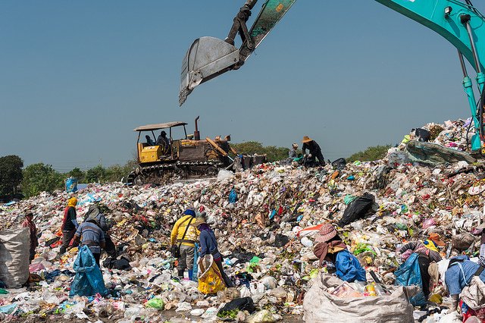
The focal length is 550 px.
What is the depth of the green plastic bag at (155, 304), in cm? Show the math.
Edge pixels: (146, 302), (164, 306)
Physical size ≈ 24.1 cm
Size in pixels = √((164 − 146)² + (306 − 302)²) = 18 px
Depth = focal length × physical size / size in pixels = 550 × 24.1 / 18 = 736.4 cm
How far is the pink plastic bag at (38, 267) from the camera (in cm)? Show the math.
Edge pixels: (29, 271), (45, 266)
Physical size ≈ 29.5 cm
Size in pixels = √((45 − 29)² + (271 − 266)²) = 17 px
Depth = focal length × physical size / size in pixels = 550 × 29.5 / 17 = 954.4 cm
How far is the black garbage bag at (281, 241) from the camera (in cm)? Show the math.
Edge pixels: (274, 240), (289, 240)
Physical size ≈ 29.9 cm
Size in pixels = 289 − 274 = 15 px
Depth = focal length × physical size / size in pixels = 550 × 29.9 / 15 = 1096.3 cm
